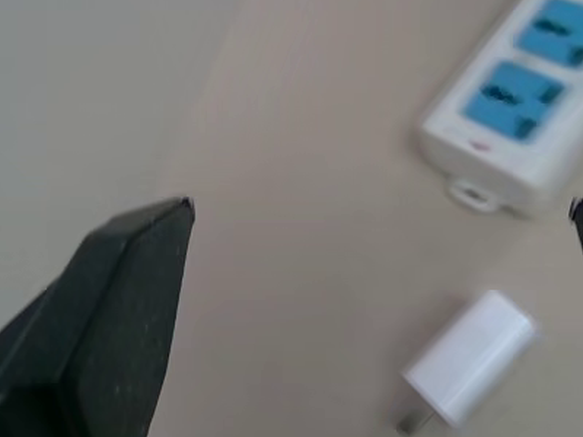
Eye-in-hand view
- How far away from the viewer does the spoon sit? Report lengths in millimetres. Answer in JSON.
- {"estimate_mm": null}
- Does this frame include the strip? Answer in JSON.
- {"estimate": true}
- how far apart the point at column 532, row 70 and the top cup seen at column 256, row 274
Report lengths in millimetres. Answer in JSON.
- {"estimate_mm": null}
